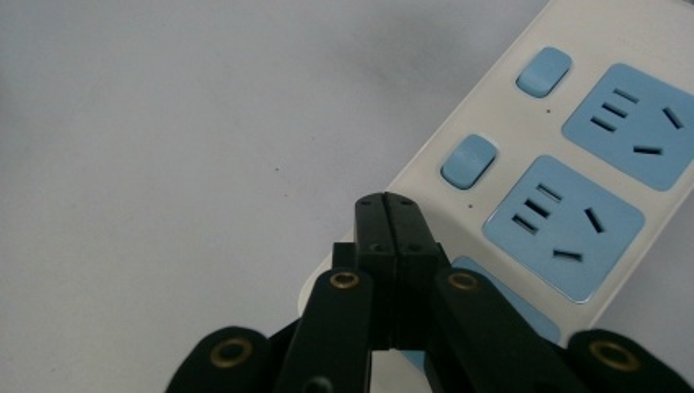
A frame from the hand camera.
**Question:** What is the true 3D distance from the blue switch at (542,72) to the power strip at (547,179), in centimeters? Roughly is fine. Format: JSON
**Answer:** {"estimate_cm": 4}

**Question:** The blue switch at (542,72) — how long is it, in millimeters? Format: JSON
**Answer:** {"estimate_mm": 19}

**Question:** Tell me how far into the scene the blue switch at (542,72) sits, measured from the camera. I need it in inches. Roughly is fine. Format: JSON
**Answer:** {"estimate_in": 5}

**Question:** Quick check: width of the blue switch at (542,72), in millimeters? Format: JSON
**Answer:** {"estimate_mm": 11}

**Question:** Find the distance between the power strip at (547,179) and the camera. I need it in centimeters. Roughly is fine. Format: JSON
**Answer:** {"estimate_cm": 11}

